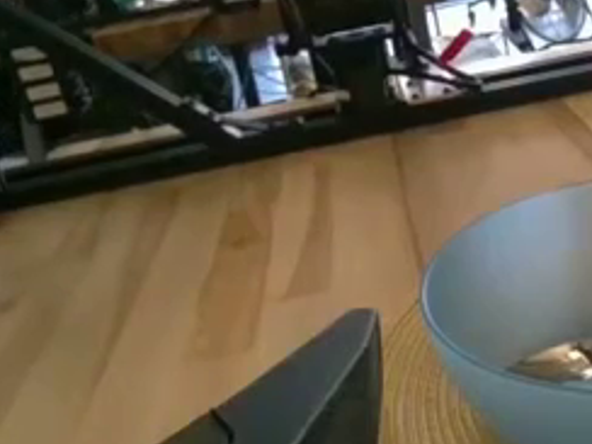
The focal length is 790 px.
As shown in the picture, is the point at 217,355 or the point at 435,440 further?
the point at 217,355

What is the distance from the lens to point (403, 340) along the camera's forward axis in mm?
421

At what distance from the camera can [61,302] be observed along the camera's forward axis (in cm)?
57.7

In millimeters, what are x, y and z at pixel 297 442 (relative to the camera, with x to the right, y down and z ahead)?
(0, 19, 70)

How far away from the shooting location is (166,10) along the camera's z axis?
6.009ft

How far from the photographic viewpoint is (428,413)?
0.361m

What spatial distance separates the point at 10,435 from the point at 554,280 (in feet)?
0.943

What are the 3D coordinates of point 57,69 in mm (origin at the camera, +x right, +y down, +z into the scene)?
(-211, -140, 788)

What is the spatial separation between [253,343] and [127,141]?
1.391ft

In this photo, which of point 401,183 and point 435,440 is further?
point 401,183

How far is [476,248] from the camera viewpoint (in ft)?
1.198

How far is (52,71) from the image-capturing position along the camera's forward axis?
2.775 feet

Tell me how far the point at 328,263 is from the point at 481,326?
0.186 m

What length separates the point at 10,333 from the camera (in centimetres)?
55.4

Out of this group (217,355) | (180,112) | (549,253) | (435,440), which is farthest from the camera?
(180,112)

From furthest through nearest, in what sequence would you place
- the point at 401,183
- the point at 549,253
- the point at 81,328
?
the point at 401,183 → the point at 81,328 → the point at 549,253

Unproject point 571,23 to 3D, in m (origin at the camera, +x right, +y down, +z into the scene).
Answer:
(1.442, -1.056, 3.961)

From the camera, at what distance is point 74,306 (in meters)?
0.569

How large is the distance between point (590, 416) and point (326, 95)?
573mm

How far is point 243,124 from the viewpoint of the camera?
779 mm

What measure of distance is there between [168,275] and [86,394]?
0.131 m

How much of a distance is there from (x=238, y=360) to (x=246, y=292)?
0.078m
